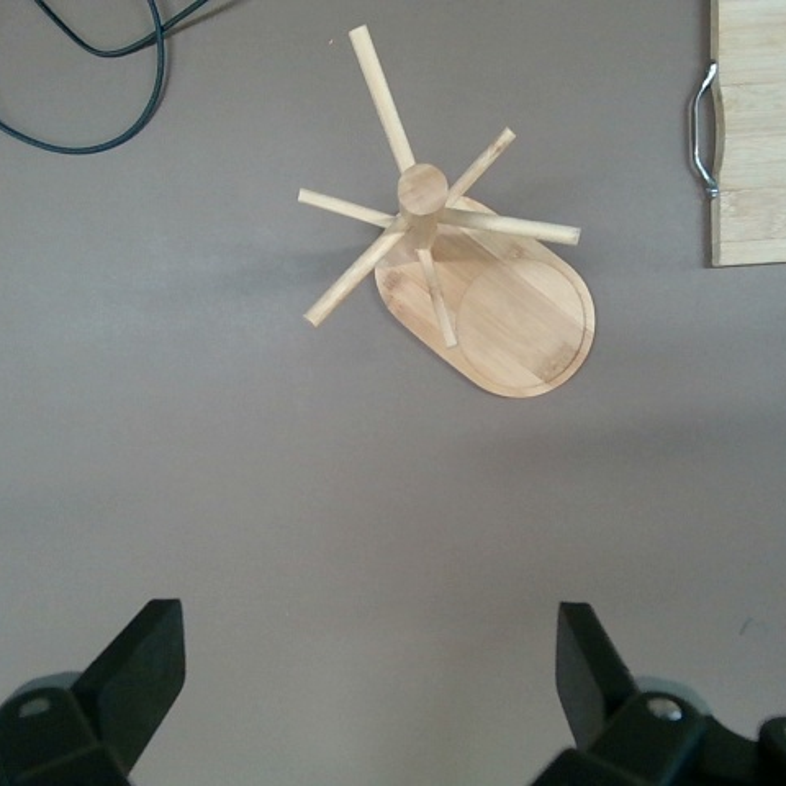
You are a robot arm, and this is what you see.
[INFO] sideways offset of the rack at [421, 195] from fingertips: 1.6 cm to the right
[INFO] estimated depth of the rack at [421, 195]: 30.1 cm
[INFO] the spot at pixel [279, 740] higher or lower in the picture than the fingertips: lower
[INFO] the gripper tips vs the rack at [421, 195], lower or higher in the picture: lower
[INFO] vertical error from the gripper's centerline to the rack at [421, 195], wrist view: 14.7 cm up
